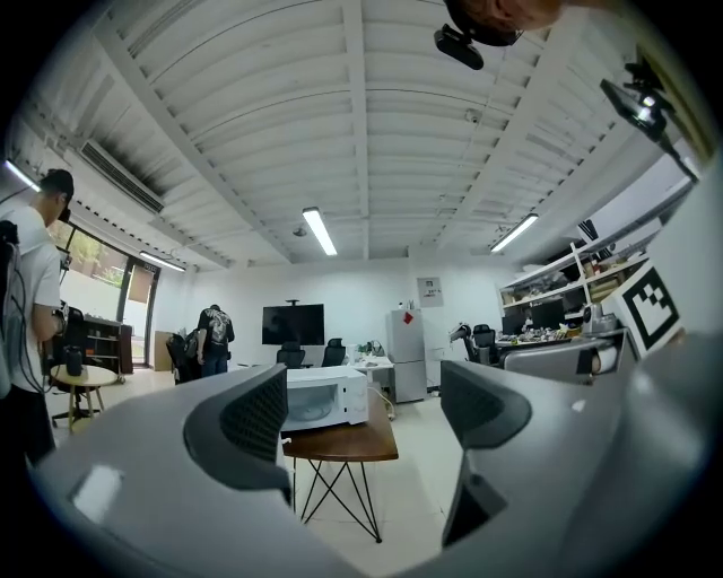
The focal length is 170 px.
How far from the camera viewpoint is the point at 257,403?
53mm

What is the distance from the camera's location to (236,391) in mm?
47

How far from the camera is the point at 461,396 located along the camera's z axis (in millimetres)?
61

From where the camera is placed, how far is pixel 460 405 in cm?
6.1

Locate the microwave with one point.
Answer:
(325, 395)
